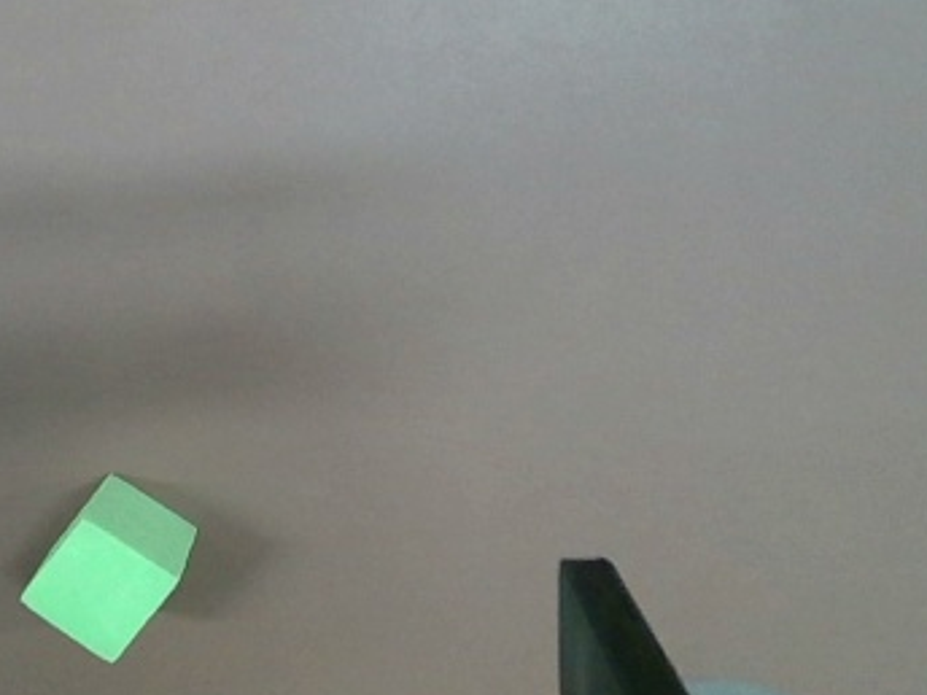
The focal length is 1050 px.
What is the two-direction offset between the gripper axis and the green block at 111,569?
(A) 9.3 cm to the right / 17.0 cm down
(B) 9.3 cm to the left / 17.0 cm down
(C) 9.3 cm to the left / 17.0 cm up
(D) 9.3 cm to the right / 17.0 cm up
(B)

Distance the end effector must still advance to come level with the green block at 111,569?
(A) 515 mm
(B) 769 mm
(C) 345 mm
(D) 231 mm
(C)

